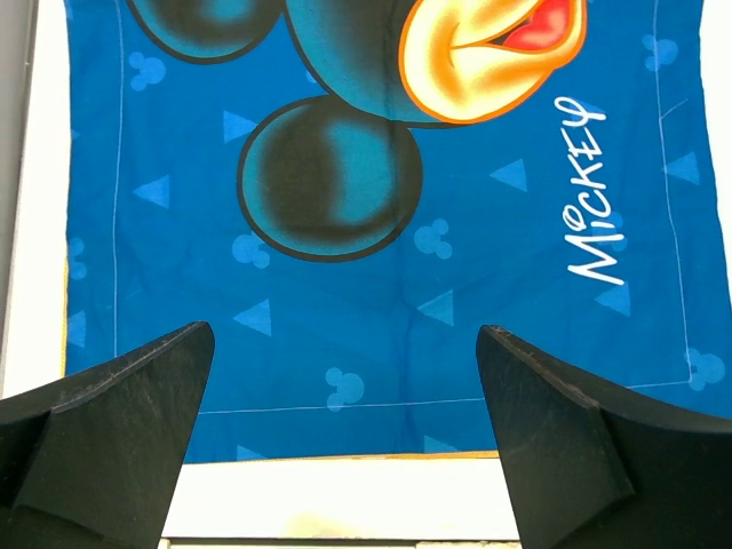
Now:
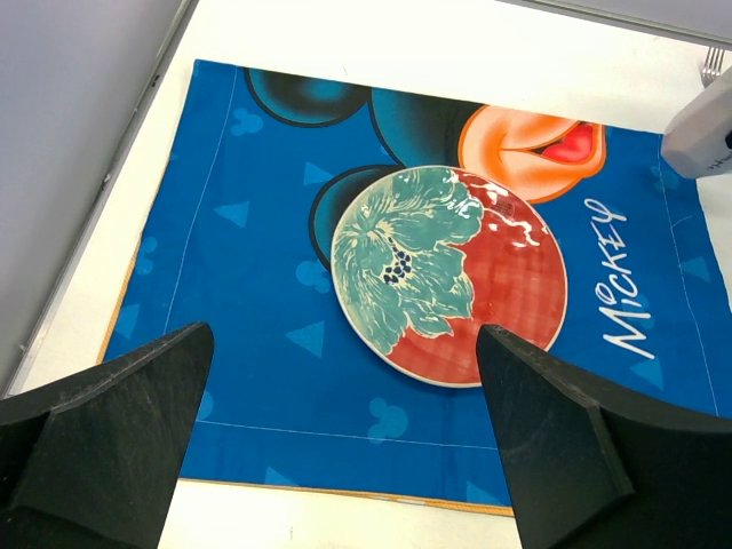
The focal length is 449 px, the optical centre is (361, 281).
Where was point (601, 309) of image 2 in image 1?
[567, 237]
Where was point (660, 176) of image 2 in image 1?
[654, 48]
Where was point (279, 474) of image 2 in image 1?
[249, 450]
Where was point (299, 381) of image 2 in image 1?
[253, 363]
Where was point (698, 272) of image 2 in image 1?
[685, 174]
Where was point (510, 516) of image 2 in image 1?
[468, 458]
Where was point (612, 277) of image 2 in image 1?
[582, 196]
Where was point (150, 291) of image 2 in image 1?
[91, 294]
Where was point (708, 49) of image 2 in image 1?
out of view
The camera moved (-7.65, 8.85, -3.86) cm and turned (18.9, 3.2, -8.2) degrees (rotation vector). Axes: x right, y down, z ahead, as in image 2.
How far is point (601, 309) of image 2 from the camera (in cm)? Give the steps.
Same point in image 1: (567, 237)
Lens distortion: small
With the camera's turn undone = (567, 237) rotated by (-18.9, -3.2, 8.2) degrees = (537, 415)
Parallax in y = 415 - 309 = 106 px
Pixels from centre = 415 - 281 = 134 px
Depth = (focal length * move down - pixels from centre * move ahead) / parallax = (449 * 8.85 - 134 * (-3.86)) / 106 = (3973.65 - (-517.24)) / 106 = 4490.89 / 106 = 42.4 cm
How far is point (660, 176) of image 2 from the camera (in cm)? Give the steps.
Same point in image 1: (654, 48)
Lens distortion: small
With the camera's turn undone = (654, 48) rotated by (-18.9, -3.2, 8.2) degrees = (612, 253)
Parallax in y = 253 - 176 = 77 px
Pixels from centre = 253 - 281 = -28 px
Depth = (focal length * move down - pixels from centre * move ahead) / parallax = (449 * 8.85 - (-28) * (-3.86)) / 77 = (3973.65 - 108.08) / 77 = 3865.57 / 77 = 50.2 cm
